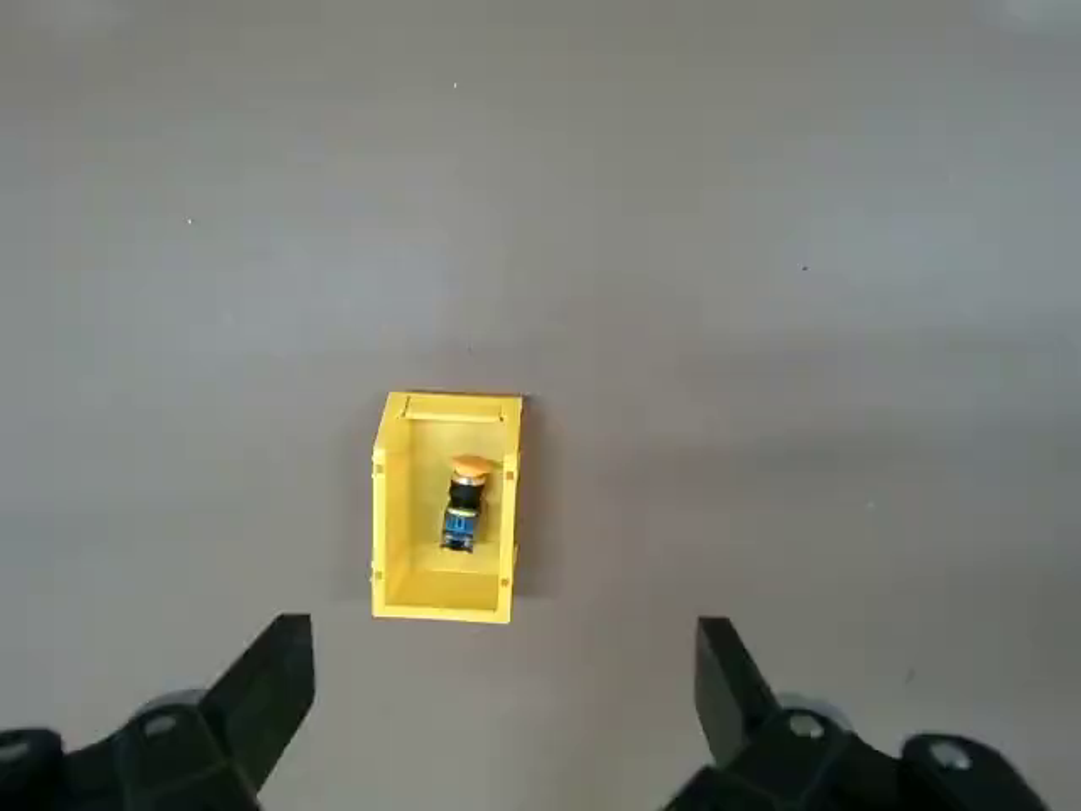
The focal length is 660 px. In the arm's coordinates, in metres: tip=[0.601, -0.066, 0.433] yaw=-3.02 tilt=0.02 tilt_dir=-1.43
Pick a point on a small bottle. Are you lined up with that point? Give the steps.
Small bottle: at (463, 500)
Where the gripper would land: (542, 419)
Error right in the image ≈ -0.068 m
Error up in the image ≈ -0.066 m
Image right, in the arm's axes = (cos(yaw), sin(yaw)) = (cos(-3.02), sin(-3.02)) = (-0.993, -0.121)
Image up, in the arm's axes = (-sin(yaw), cos(yaw)) = (0.121, -0.993)
Move = error right × image right + error up × image up = -0.068 × (-0.993, -0.121) + (-0.066) × (0.121, -0.993) = (0.060, 0.074) m
New position = tip + move = (0.601, -0.066) + (0.060, 0.074) = (0.661, 0.008) m
Length of the move = √(0.060² + 0.074²) = 0.095 m
Lined up (within 0.02 m)? 0.095 ≥ 0.02, so no
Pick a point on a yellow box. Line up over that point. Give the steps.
Yellow box: at (391, 507)
Where the gripper would land: (542, 419)
Error right in the image ≈ -0.126 m
Error up in the image ≈ -0.067 m
Image right, in the arm's axes = (cos(yaw), sin(yaw)) = (cos(-3.02), sin(-3.02)) = (-0.993, -0.121)
Image up, in the arm's axes = (-sin(yaw), cos(yaw)) = (0.121, -0.993)
Move = error right × image right + error up × image up = -0.126 × (-0.993, -0.121) + (-0.067) × (0.121, -0.993) = (0.117, 0.082) m
New position = tip + move = (0.601, -0.066) + (0.117, 0.082) = (0.718, 0.016) m
Length of the move = √(0.117² + 0.082²) = 0.143 m
Lined up already (within 0.02 m)? 0.143 ≥ 0.02, so no
